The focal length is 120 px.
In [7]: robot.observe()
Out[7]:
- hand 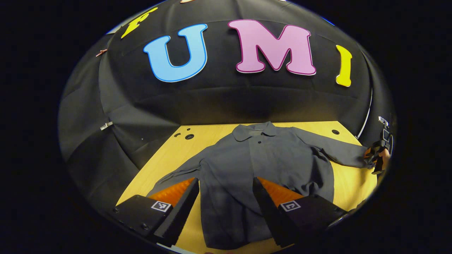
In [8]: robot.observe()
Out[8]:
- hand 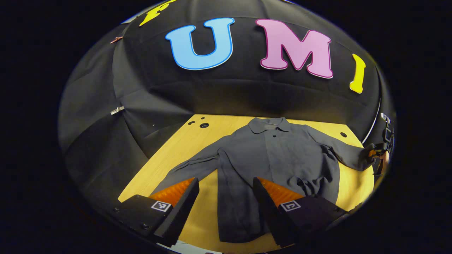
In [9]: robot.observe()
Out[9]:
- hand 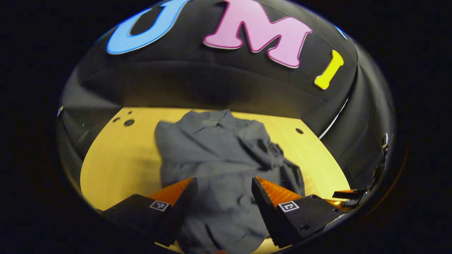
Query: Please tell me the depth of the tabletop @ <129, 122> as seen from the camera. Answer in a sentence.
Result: In this image, the depth of the tabletop @ <129, 122> is roughly 367 mm.
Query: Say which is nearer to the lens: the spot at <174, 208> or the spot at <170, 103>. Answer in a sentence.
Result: Of the spot at <174, 208> and the spot at <170, 103>, the shallower in depth is the spot at <174, 208>.
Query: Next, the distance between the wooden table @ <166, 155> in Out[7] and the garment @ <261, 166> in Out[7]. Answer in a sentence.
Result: Measured point to point, the wooden table @ <166, 155> in Out[7] and the garment @ <261, 166> in Out[7] are 424 mm apart.
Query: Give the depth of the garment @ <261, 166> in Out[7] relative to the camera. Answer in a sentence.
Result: The garment @ <261, 166> in Out[7] is at a depth of 343 mm.
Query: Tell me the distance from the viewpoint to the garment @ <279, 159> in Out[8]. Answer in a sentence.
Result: The depth of the garment @ <279, 159> in Out[8] is 352 mm.
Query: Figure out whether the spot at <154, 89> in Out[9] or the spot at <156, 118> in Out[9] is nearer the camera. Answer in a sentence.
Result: Measured from the camera, the closer of the spot at <156, 118> in Out[9] and the spot at <154, 89> in Out[9] is the spot at <154, 89> in Out[9].
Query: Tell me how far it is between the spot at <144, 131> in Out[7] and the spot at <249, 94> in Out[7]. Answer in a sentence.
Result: A string stretched from the spot at <144, 131> in Out[7] to the spot at <249, 94> in Out[7] would measure 722 mm.
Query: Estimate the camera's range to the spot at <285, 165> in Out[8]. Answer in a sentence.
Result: From the lens, the spot at <285, 165> in Out[8] is about 321 mm away.
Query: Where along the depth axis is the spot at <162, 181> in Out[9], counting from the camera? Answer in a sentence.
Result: The distance between the camera and the spot at <162, 181> in Out[9] comes out to 215 mm.
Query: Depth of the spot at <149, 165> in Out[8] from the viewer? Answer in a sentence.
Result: The spot at <149, 165> in Out[8] lies at roughly 390 mm from the camera.
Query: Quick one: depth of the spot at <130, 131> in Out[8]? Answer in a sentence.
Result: The scene depth at the spot at <130, 131> in Out[8] is 566 mm.
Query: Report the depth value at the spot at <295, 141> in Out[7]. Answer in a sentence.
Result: The depth of the spot at <295, 141> in Out[7] is 403 mm.
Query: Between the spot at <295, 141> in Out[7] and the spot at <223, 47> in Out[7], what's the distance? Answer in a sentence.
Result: Measured in 3D, the distance from the spot at <295, 141> in Out[7] to the spot at <223, 47> in Out[7] is 518 mm.
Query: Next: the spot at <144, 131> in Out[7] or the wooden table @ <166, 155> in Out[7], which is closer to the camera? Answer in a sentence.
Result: Of the spot at <144, 131> in Out[7] and the wooden table @ <166, 155> in Out[7], the lower depth value goes to the wooden table @ <166, 155> in Out[7].
